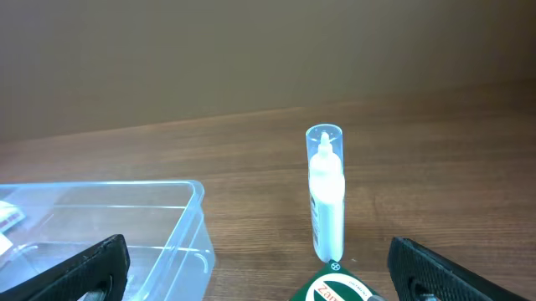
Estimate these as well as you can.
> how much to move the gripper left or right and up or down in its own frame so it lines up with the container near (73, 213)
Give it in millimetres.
228 left / 129 down
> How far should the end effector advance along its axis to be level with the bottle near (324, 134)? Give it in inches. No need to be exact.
5
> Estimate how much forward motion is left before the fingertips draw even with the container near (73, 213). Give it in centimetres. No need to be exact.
18
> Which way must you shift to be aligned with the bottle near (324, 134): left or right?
right
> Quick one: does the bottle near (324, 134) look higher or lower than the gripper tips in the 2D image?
higher
